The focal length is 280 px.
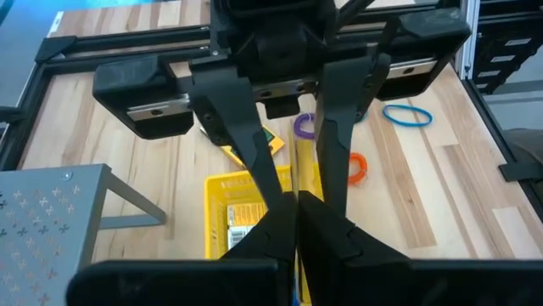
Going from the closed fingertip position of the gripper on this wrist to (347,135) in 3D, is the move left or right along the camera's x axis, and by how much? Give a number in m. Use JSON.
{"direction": "right", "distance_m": 0.025}

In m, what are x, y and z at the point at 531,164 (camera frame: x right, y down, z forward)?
(0.360, 0.012, 0.378)

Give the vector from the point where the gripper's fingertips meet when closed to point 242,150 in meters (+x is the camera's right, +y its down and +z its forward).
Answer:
(-0.025, -0.022, 0.018)

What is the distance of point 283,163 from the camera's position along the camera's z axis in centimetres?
40.2

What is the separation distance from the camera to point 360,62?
12.9 cm

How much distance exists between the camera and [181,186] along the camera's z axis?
0.391 m

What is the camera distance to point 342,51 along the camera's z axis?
0.142m

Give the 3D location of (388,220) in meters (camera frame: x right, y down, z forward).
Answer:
(0.150, 0.085, 0.358)

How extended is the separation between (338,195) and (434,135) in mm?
367

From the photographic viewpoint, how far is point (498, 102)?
4.886 ft

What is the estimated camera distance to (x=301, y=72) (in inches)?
5.98

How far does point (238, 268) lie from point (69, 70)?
2.038 ft

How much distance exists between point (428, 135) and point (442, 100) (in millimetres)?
77

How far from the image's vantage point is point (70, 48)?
0.515m

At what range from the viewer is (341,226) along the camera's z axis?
7.4 centimetres

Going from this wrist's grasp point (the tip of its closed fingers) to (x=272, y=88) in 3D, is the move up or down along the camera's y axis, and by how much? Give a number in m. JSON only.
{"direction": "up", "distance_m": 0.056}

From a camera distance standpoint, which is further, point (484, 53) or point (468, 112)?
point (484, 53)

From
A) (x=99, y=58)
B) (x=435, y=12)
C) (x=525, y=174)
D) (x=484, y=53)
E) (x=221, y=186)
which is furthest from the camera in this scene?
(x=484, y=53)

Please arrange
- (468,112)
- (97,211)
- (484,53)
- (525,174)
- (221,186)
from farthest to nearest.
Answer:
(484,53) → (468,112) → (525,174) → (221,186) → (97,211)

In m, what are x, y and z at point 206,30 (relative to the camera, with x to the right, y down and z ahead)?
(-0.128, -0.240, 0.525)

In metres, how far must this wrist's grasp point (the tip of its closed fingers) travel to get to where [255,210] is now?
0.244

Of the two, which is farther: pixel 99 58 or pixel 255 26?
pixel 99 58

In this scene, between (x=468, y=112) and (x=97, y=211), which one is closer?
(x=97, y=211)

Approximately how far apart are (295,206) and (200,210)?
1.009ft

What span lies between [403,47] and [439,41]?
1.7 centimetres

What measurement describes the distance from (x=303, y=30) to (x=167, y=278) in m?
0.130

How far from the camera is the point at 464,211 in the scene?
36.0 cm
